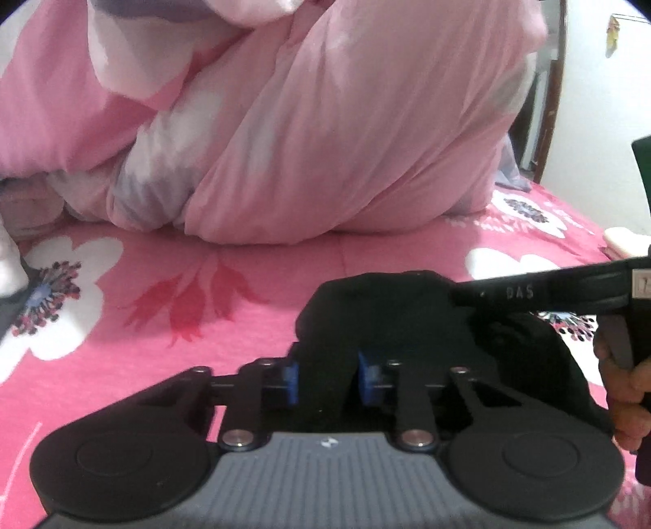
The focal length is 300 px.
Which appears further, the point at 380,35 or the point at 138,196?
the point at 138,196

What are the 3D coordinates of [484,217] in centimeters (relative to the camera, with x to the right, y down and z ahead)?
(27.8, -11.0, 47.7)

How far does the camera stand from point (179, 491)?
41 millimetres

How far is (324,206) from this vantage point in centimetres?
27.0

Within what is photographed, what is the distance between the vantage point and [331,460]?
5.4cm

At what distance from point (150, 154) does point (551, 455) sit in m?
0.298

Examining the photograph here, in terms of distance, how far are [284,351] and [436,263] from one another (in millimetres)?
212

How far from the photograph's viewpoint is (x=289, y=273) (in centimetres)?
30.0

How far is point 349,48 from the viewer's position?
15.3 cm

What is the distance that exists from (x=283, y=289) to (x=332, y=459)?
23.0 cm

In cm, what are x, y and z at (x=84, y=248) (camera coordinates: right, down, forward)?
(-31.5, -4.2, 30.5)

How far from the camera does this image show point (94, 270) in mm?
272

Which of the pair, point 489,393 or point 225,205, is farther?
point 225,205

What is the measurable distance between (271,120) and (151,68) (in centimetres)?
9.7

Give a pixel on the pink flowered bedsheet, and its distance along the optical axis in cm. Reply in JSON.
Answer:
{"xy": [204, 293], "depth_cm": 26.5}

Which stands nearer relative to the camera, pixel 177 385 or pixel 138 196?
pixel 177 385

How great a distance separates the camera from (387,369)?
100 millimetres

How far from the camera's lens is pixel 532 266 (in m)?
0.361
